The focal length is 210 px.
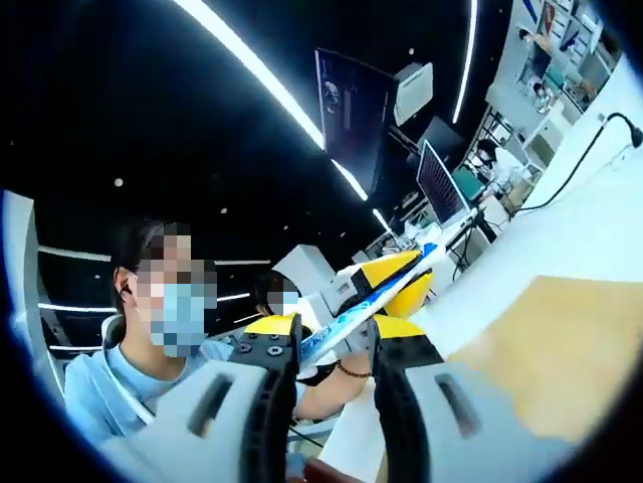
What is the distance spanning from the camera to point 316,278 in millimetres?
4832

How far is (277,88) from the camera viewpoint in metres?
1.711

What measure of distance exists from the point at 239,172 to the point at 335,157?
2104mm

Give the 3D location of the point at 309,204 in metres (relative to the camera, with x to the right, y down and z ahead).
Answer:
(-0.441, -0.409, 4.405)

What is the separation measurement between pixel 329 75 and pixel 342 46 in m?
1.951

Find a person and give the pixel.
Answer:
(151, 332)

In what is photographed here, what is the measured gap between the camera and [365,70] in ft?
1.705

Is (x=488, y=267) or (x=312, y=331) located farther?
(x=488, y=267)

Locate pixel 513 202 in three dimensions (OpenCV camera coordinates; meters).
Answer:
(1.914, -0.226, 1.608)

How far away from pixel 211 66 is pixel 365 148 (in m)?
1.808

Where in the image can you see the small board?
(548, 347)

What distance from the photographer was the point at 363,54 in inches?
81.62

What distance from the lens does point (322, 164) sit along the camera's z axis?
3565mm

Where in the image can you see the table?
(563, 236)

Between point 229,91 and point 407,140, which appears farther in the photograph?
point 229,91

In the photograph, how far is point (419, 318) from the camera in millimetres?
481

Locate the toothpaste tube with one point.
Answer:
(378, 296)

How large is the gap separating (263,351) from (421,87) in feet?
12.364

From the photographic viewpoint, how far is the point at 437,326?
349 millimetres

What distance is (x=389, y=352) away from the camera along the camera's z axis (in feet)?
0.228

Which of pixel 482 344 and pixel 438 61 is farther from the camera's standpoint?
pixel 438 61
